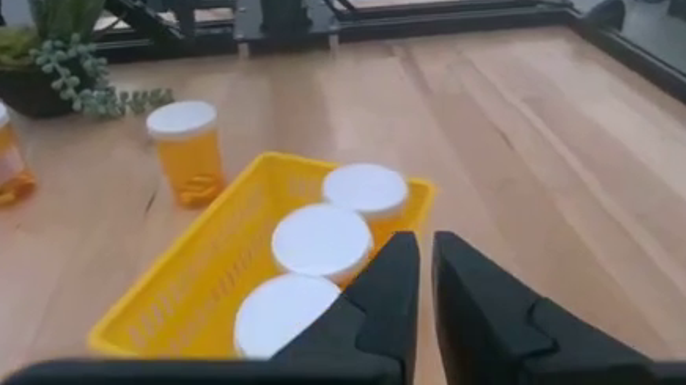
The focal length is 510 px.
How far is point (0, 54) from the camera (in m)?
0.440
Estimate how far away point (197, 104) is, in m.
0.361
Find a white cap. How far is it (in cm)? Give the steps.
Position in the image: (288, 302)
Endpoints: (236, 347), (315, 278)
Size in the image = sqrt((315 - 236)^2 + (347 - 278)^2) = 105 px
Physical size: about 4.1 cm
Depth = focal length * physical size / size in the image = 510 * 4.1 / 105 = 19.9 cm
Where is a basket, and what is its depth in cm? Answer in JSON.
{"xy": [169, 321], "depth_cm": 24.6}
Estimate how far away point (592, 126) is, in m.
0.464
